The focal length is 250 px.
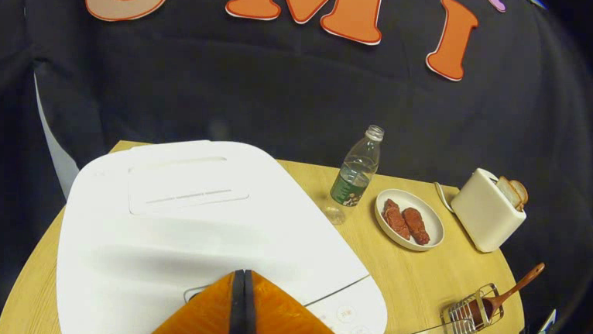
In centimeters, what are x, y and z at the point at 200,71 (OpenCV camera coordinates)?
(-21.1, -25.8, 50.9)

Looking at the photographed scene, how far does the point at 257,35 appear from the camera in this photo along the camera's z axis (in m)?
0.469

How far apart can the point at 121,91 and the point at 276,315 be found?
2.272 feet

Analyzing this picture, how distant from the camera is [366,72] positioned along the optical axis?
0.547 meters

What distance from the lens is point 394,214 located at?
0.528m

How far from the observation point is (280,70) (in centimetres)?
52.9

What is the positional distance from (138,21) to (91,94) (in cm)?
31.1

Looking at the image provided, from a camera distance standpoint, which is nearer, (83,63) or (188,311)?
(188,311)

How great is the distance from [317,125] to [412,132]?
290 millimetres

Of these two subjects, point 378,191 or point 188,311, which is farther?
point 378,191

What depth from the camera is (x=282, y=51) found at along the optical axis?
0.500 meters

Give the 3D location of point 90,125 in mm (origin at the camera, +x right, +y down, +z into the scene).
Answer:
(-645, -165, 582)

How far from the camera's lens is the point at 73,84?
474 millimetres

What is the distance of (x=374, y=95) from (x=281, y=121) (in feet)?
0.829

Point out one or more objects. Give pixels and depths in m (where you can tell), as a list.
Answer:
- plate (409, 218): 0.532 m
- plastic bottle (355, 172): 0.420 m
- white rice cooker (200, 230)
- white toaster (487, 207)
- pale wooden counter (425, 284): 0.386 m
- wire chopstick holder (467, 315)

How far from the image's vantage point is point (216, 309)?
0.307 ft

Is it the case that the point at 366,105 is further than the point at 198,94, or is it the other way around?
the point at 366,105

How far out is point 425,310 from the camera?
33.4 centimetres
